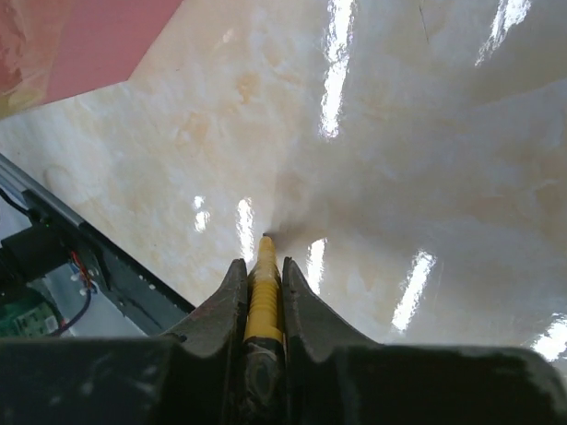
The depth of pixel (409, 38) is 11 cm.
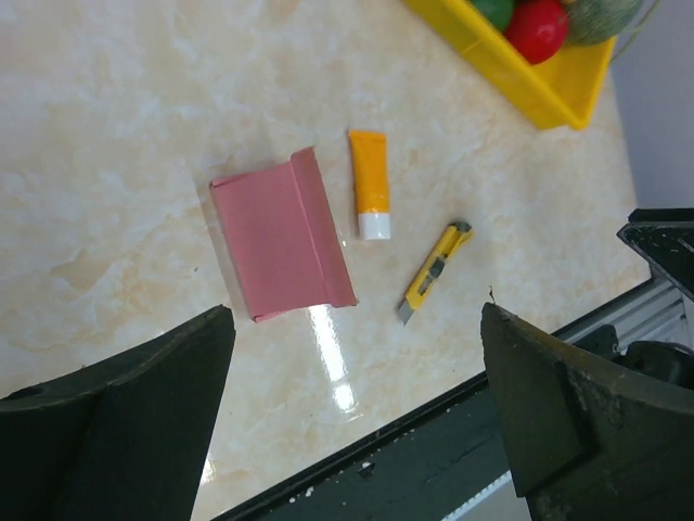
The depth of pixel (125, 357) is 10 cm.
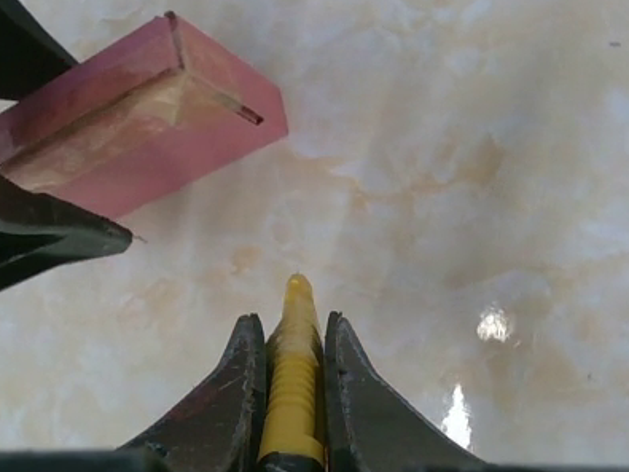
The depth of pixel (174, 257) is 30 cm.
